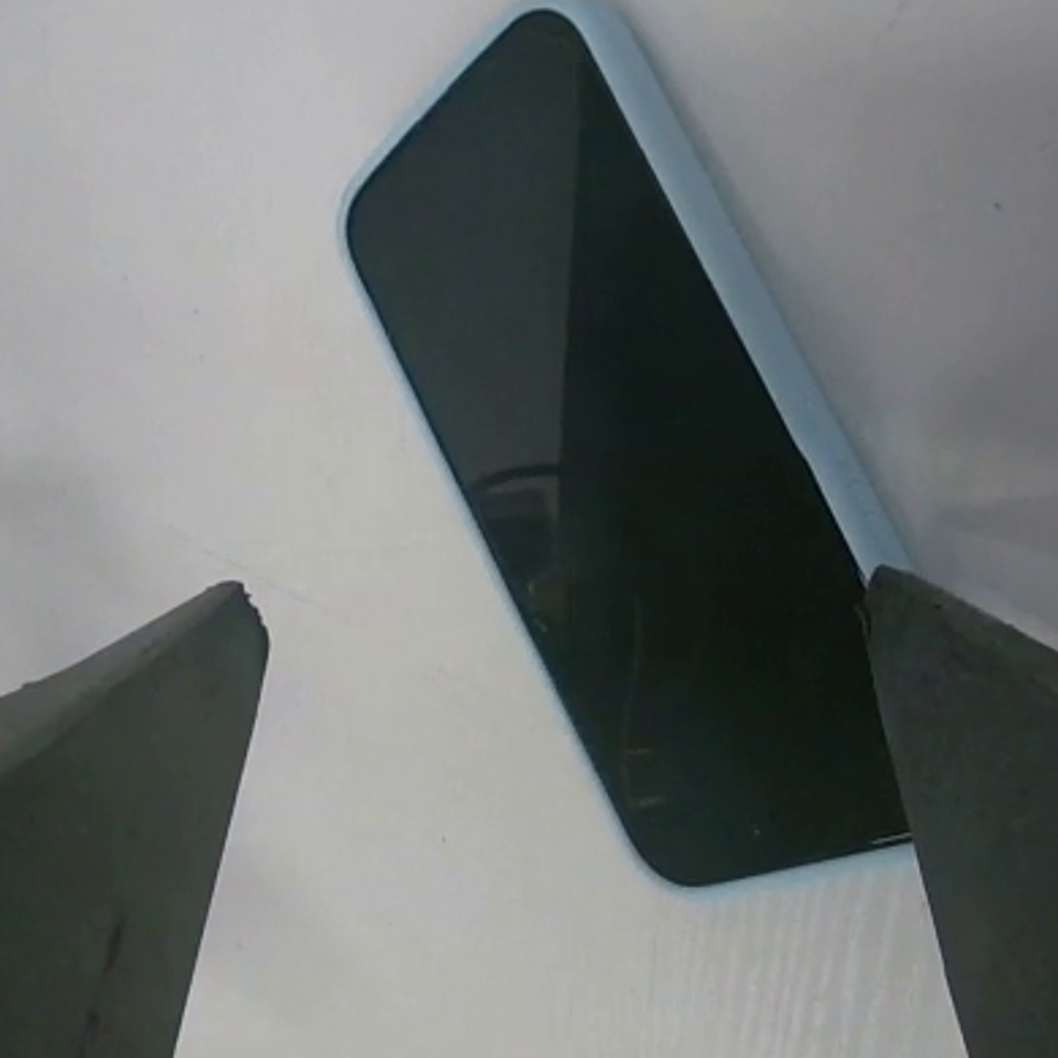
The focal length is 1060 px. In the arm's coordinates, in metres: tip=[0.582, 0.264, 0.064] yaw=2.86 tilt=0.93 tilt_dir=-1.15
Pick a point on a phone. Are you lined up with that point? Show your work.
Phone: pixel (684, 527)
Where the gripper would land, going straight down: (695, 541)
Gap right in the image ≈ -0.002 m
Gap up in the image ≈ 0.003 m
Image right, in the arm's axes = (cos(yaw), sin(yaw)) = (cos(2.86), sin(2.86)) = (-0.961, 0.278)
Image up, in the arm's axes = (-sin(yaw), cos(yaw)) = (-0.278, -0.961)
Move = gap right · image right + gap up · image up = -0.002 · (-0.961, 0.278) + 0.003 · (-0.278, -0.961) = (0.001, -0.003) m
Target = tip + move = (0.582, 0.264) + (0.001, -0.003) = (0.583, 0.261) m
Length of the move = √(0.001² + (-0.003)²) = 0.003 m
Lined up (within 0.02 m)? 0.003 < 0.02, so yes
